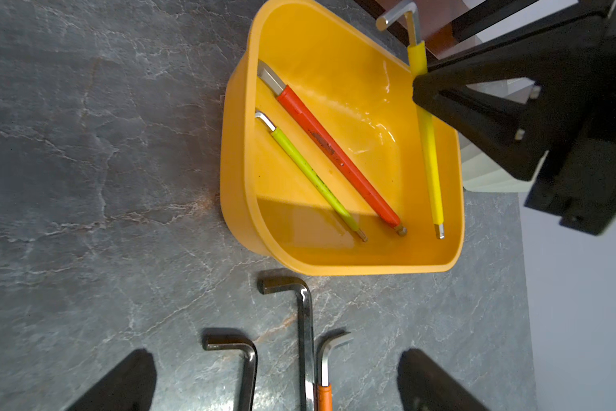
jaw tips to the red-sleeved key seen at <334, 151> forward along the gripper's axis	7in
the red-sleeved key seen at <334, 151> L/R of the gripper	right
